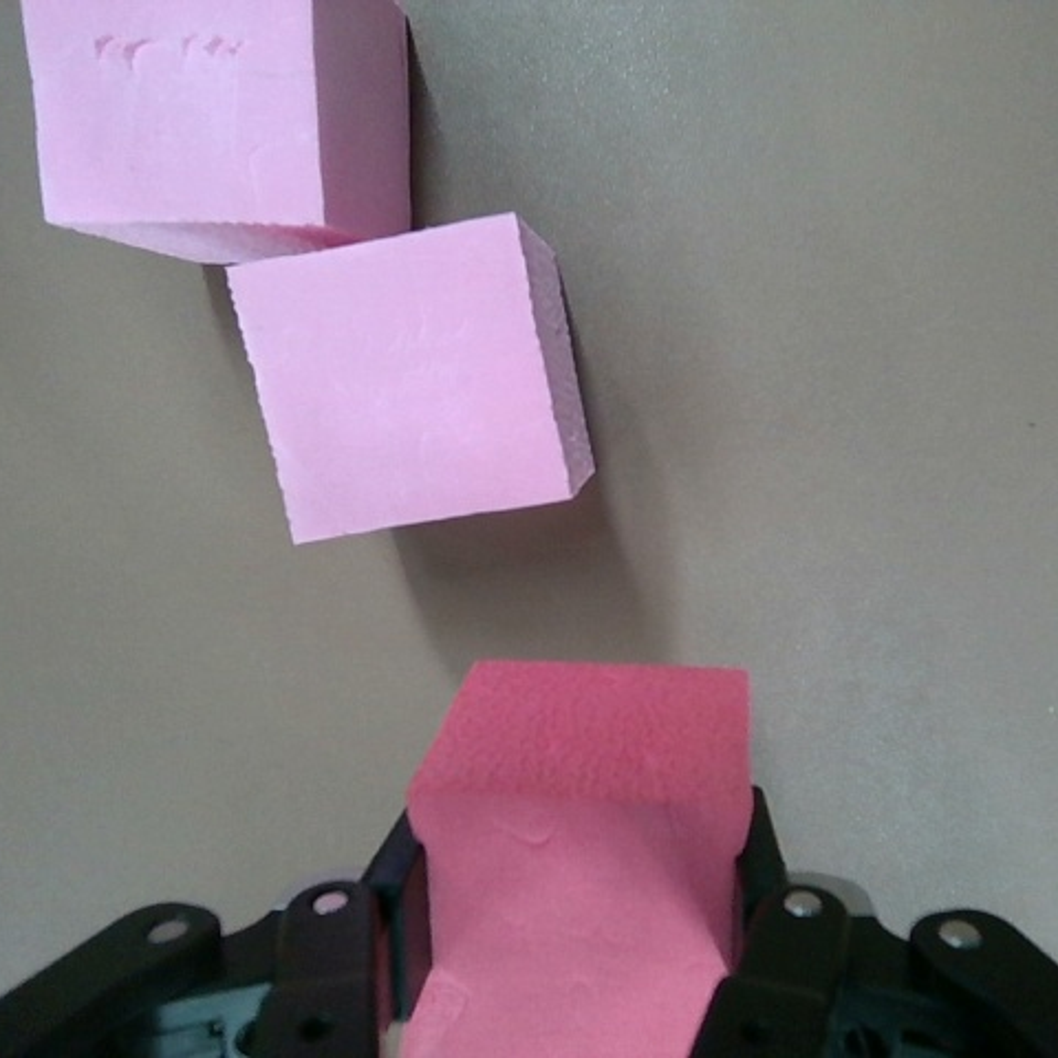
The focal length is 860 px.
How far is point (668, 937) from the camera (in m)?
0.134
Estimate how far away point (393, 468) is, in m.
0.182
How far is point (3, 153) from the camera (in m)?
0.232
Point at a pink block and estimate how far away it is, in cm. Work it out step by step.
Pixel: (217, 131)
Edge pixels: (38, 131), (406, 131)
Size in the image = 406 - 38 = 368 px
Physical size ~ 8.0 cm
Depth = focal length * physical size / size in the image = 860 * 8.0 / 368 = 18.7 cm
